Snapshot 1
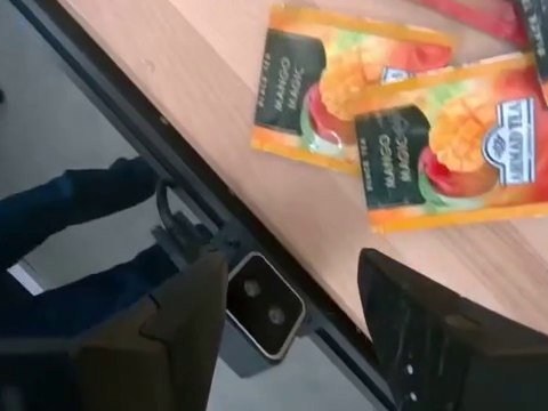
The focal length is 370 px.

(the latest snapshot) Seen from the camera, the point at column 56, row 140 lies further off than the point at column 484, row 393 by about 130.2 cm.
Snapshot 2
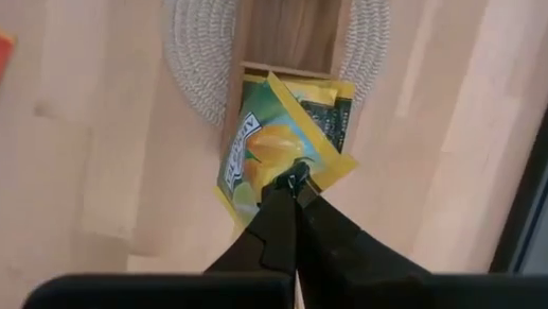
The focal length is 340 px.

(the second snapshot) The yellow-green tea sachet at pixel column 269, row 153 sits 11.7 cm from the camera.
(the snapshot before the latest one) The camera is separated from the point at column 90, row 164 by 134.8 cm.
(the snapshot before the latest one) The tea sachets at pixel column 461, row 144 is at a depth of 15.3 cm.
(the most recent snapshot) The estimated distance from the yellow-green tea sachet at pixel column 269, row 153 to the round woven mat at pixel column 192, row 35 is 20.3 cm.
